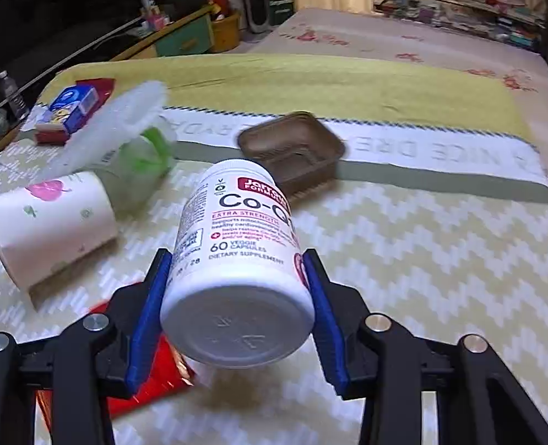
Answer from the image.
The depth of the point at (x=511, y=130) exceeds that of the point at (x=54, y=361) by 19.9 cm.
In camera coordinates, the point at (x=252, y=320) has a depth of 9.6 cm.
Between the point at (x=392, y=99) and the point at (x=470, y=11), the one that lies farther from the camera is the point at (x=470, y=11).
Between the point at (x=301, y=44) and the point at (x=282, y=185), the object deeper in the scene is the point at (x=301, y=44).
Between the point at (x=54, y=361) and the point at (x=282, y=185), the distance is 19.0 cm.
